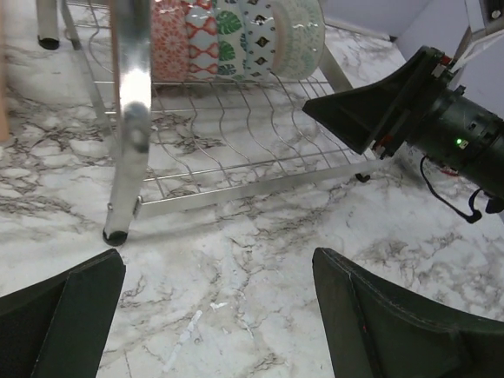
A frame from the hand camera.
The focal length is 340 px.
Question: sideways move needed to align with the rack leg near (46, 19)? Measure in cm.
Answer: 20.2 to the left

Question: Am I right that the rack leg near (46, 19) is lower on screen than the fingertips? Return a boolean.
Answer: false

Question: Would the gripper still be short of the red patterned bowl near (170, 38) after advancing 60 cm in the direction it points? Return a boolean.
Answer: false

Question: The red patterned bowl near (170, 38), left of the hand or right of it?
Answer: left

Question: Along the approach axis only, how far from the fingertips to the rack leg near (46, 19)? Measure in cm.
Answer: 33.2

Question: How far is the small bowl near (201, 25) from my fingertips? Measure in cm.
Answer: 28.0

